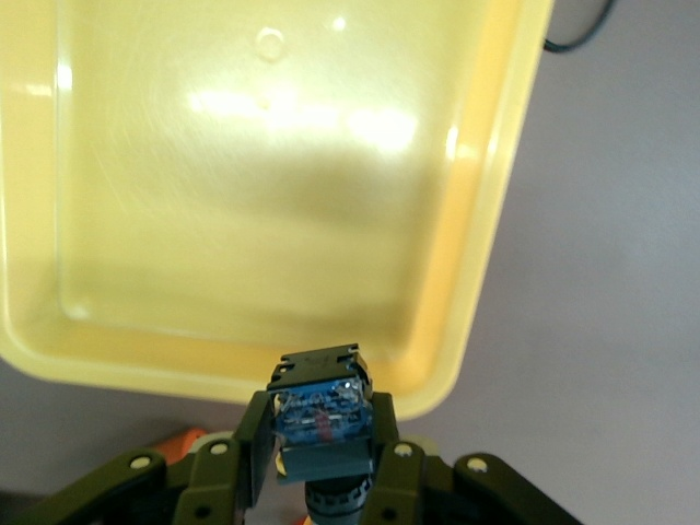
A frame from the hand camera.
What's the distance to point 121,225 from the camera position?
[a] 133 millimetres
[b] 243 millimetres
b
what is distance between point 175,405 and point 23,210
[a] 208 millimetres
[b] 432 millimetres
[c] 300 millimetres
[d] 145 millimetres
d
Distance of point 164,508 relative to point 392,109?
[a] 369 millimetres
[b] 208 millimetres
b
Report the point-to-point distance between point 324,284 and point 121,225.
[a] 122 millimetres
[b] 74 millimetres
a
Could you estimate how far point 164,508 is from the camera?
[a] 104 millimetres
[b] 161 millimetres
a
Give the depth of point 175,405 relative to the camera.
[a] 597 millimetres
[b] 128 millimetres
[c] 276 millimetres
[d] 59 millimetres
c
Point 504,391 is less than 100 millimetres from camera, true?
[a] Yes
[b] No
b
